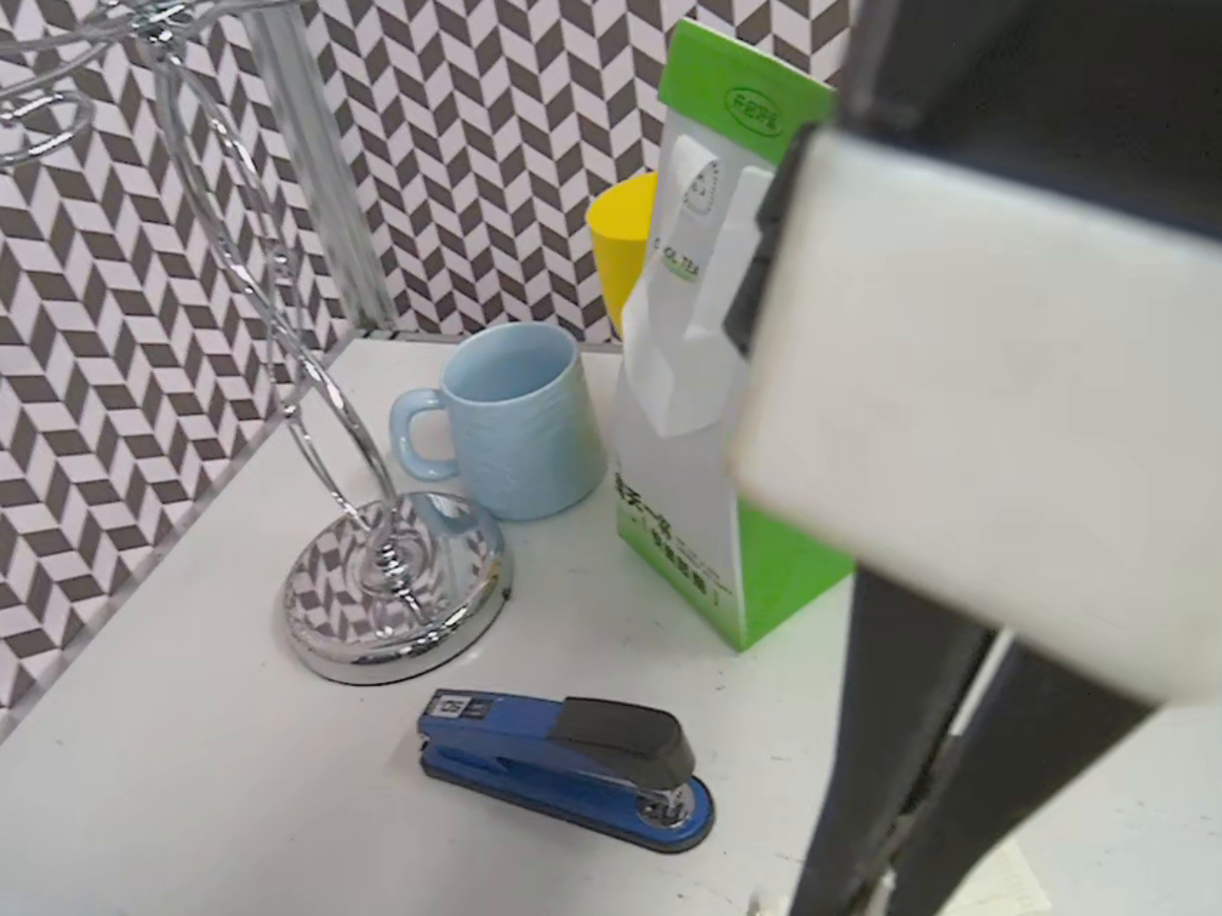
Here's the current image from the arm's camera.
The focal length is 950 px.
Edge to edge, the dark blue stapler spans 6 cm.
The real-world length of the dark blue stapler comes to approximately 15 cm.
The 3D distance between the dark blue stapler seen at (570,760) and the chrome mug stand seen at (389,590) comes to 19 cm.
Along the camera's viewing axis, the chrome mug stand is 59 cm out.
